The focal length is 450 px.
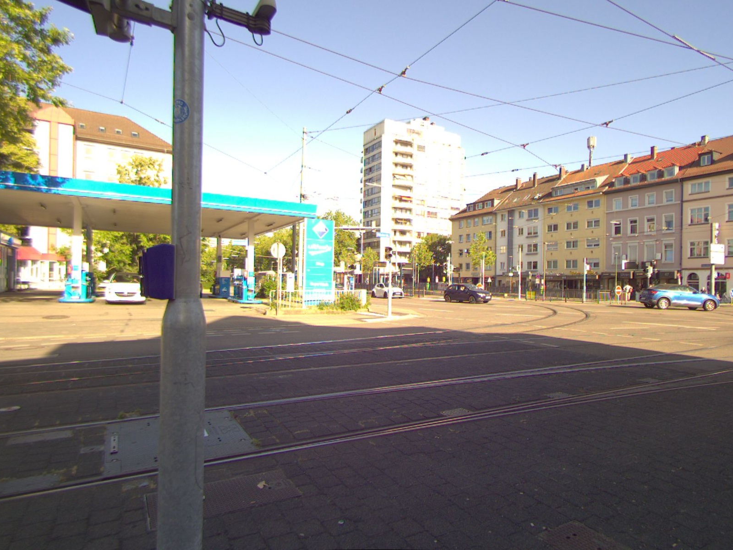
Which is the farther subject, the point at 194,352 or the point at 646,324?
the point at 646,324

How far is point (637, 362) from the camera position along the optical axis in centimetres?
764

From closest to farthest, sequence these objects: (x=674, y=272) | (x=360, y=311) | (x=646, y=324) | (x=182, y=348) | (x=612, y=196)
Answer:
(x=182, y=348) → (x=646, y=324) → (x=360, y=311) → (x=674, y=272) → (x=612, y=196)

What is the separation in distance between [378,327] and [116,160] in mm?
49338

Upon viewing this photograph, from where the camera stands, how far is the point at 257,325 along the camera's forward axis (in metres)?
14.2

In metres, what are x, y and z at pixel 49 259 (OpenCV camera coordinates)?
(-33.81, -1.57, 49.34)

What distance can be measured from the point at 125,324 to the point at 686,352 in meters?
14.6

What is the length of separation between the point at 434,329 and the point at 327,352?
4.90 m

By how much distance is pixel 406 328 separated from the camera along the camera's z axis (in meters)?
12.4

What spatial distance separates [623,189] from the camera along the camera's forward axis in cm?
6002

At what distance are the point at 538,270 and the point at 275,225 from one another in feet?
179

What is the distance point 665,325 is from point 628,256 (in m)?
52.2

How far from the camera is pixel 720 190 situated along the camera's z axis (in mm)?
49976

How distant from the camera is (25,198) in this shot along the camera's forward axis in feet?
71.1

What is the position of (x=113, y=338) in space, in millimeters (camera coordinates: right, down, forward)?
(-5870, 1433, 10667)

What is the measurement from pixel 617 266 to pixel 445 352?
61639mm

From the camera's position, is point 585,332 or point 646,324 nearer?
point 585,332

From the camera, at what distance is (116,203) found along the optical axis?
22.7 meters

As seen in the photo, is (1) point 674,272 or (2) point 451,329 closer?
(2) point 451,329

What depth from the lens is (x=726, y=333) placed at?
12.2 metres

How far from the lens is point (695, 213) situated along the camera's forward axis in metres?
52.6

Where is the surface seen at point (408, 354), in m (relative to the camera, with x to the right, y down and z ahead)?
(0.76, 1.38, 8.11)

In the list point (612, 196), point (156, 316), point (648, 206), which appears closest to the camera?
point (156, 316)
